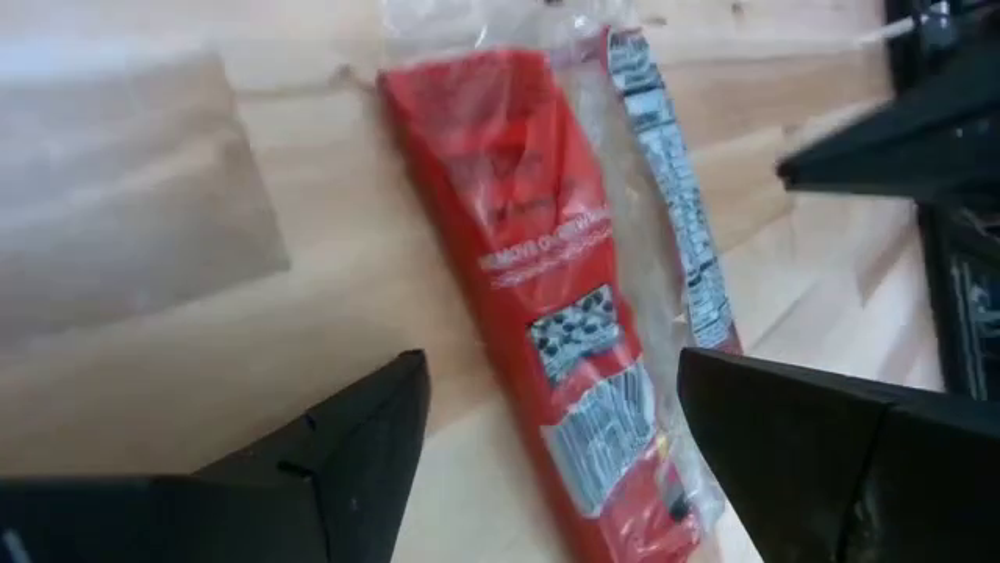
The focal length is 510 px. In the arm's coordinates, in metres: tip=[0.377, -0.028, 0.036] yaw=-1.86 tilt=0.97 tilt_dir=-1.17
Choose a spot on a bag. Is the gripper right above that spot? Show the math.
Bag: pixel (546, 282)
Spot straight below the gripper: (551, 375)
Error right in the picture ≈ 0.009 m
Error up in the picture ≈ 0.023 m
Picture right, in the arm's axes = (cos(yaw), sin(yaw)) = (cos(-1.86), sin(-1.86)) = (-0.285, -0.958)
Picture up, in the arm's axes = (-sin(yaw), cos(yaw)) = (0.958, -0.285)
Move = error right * picture right + error up * picture up = 0.009 * (-0.285, -0.958) + 0.023 * (0.958, -0.285) = (0.019, -0.015) m
Target = tip + move = (0.377, -0.028) + (0.019, -0.015) = (0.396, -0.043) m
Distance to move = sqrt(0.019^2 + (-0.015)^2) = 0.024 m
Lined up (within 0.02 m)? 0.024 >= 0.02, so no
